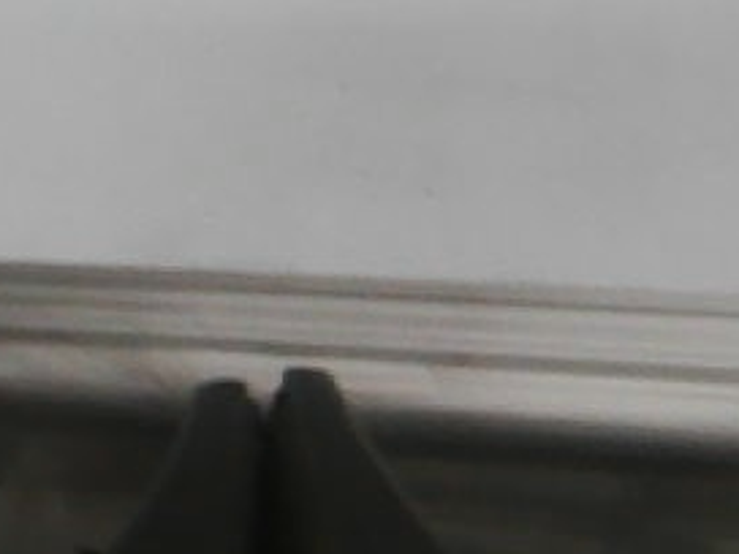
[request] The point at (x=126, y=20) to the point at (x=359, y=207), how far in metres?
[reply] 0.047 m
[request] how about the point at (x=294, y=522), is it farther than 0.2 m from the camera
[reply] no
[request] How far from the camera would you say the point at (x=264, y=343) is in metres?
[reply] 0.205 m
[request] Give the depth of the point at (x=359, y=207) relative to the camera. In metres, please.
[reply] 0.199 m
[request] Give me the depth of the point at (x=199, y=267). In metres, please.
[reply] 0.200 m
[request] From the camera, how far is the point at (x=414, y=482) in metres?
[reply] 0.220 m
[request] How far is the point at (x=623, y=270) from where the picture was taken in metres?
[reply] 0.195 m
